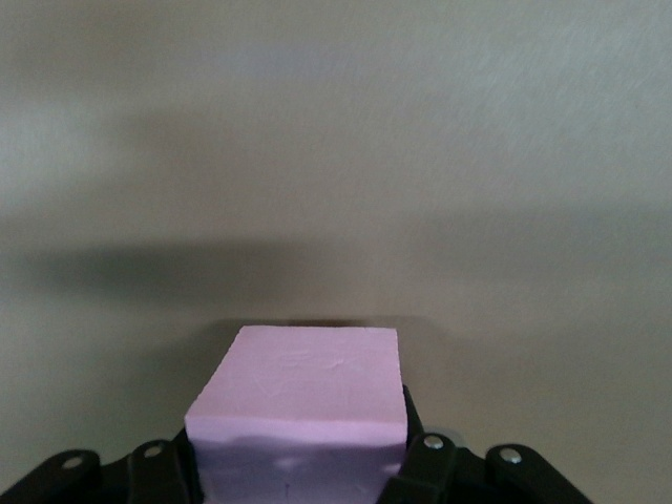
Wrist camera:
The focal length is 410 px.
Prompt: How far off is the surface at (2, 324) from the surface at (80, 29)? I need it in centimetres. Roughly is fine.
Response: about 16 centimetres

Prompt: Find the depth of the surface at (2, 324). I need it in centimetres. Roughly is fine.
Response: about 22 centimetres

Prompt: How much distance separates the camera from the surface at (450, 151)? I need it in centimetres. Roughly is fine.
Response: about 18 centimetres

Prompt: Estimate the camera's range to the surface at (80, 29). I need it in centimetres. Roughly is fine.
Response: about 18 centimetres

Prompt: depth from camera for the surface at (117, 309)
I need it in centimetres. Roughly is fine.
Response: about 21 centimetres

